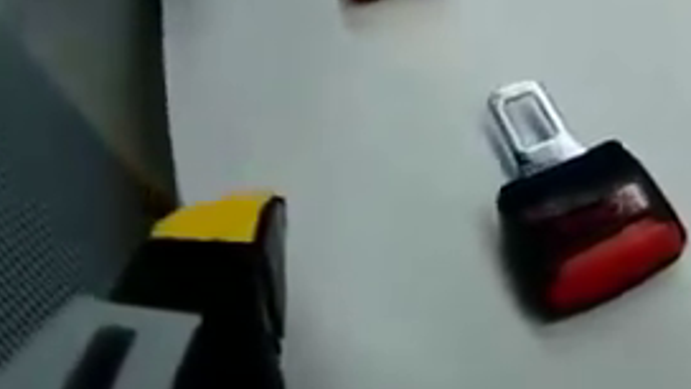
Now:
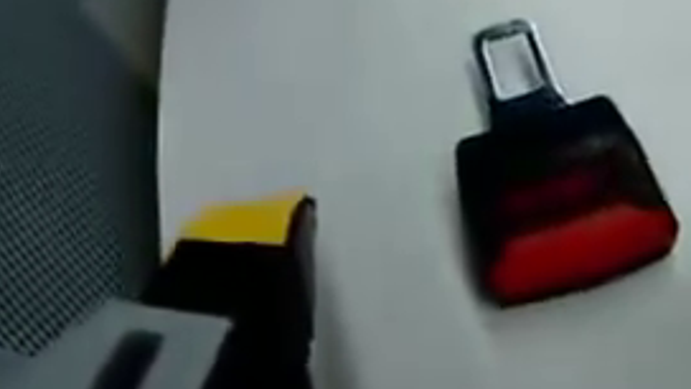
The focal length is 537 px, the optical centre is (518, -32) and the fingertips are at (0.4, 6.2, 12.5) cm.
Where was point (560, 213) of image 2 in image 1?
[592, 238]
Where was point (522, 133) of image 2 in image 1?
[551, 176]
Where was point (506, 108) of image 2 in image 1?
[528, 156]
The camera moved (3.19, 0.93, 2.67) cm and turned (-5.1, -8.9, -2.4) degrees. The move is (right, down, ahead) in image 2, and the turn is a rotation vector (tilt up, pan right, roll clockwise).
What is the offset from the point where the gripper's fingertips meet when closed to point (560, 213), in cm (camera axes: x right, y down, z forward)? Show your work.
Match in image 1: (592, 238)
Lens distortion: significant, but it mostly cancels in the depth
With the camera's turn undone = (592, 238) rotated by (5.1, 8.9, 2.4) degrees = (664, 192)
Parallax in x = 664 - 560 = 104 px
Pixels from centre = 664 - 518 = 146 px
Depth = (focal length * move right - pixels from centre * move ahead) / parallax = (537 * 3.19 - 146 * 2.67) / 104 = (1713.03 - 389.82) / 104 = 1323.21 / 104 = 12.7 cm
Right of the camera ≈ 1.1 cm
Down from the camera ≈ 6.3 cm
Offset = (right, down, depth) - fingertips = (1.1, 6.3, 12.7) - (0.4, 6.2, 12.5) = (0.7, 0.1, 0.2) cm
Would the fingertips close on that exact spot? yes
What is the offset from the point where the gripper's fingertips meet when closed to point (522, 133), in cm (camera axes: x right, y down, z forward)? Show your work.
Match in image 1: (551, 176)
Lens distortion: small
With the camera's turn undone = (551, 176) rotated by (5.1, 8.9, 2.4) degrees = (626, 129)
Parallax in x = 626 - 522 = 104 px
Pixels from centre = 626 - 518 = 108 px
Depth = (focal length * move right - pixels from centre * move ahead) / parallax = (537 * 3.19 - 108 * 2.67) / 104 = (1713.03 - 288.36) / 104 = 1424.67 / 104 = 13.7 cm
Right of the camera = (x - centre x) * depth / focal length = (522 - 518) * 13.7 / 537 = 0.1 cm
Down from the camera = (y - centre y) * depth / focal length = (133 - (-32)) * 13.7 / 537 = 4.2 cm
Offset = (right, down, depth) - fingertips = (0.1, 4.2, 13.7) - (0.4, 6.2, 12.5) = (-0.3, -2.0, 1.2) cm
Would the fingertips close on that exact spot? no
